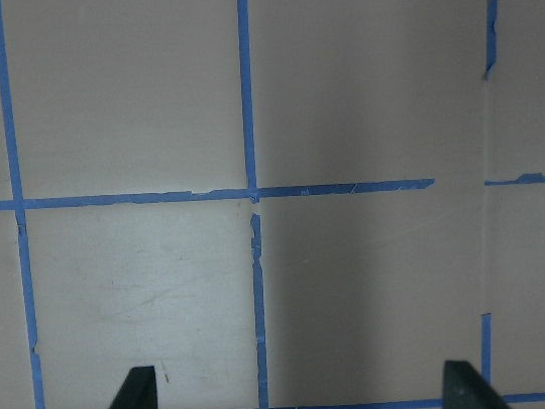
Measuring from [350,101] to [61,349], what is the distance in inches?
15.56

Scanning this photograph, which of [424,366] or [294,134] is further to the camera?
[424,366]

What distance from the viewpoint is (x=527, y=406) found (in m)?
0.52

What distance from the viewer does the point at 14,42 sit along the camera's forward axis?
449 mm

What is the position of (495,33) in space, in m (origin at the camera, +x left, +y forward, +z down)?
(-0.216, 0.461, -0.166)

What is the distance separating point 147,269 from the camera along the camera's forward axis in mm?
485

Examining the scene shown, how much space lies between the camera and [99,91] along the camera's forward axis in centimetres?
45.8

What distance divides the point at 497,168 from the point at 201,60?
31.5 centimetres

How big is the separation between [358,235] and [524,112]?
0.20m

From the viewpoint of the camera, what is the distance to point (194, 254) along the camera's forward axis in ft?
1.59

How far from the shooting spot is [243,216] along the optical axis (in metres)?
0.48

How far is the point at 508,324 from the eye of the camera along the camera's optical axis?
0.50 meters

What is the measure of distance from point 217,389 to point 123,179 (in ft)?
0.80

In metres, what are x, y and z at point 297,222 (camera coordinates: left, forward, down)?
(-0.025, 0.482, 0.019)

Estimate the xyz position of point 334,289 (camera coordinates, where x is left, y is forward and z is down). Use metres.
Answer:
(-0.065, 0.493, 0.088)

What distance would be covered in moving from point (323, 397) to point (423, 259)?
0.18 m

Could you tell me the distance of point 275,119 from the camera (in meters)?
0.47

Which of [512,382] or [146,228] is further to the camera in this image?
[512,382]

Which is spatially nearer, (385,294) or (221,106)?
(221,106)

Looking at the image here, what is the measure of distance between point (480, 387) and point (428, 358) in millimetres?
417

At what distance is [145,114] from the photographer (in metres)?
0.46
